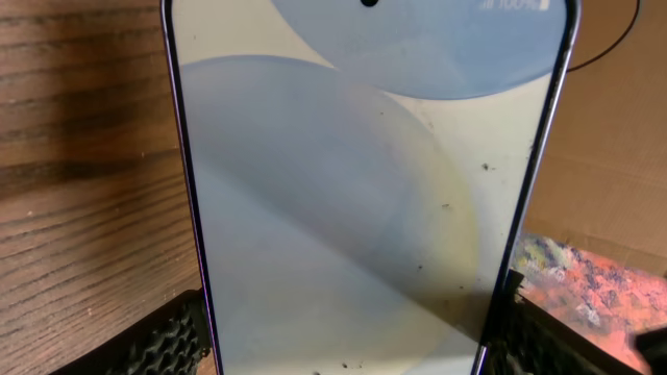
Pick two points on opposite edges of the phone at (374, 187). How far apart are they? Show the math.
Actual size ≈ 7.6 cm
Edges: (189, 187), (530, 187)
Size in pixels = 530 − 189 = 341 px
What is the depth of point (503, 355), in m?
0.079
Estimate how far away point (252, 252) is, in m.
0.081
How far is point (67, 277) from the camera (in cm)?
10.8
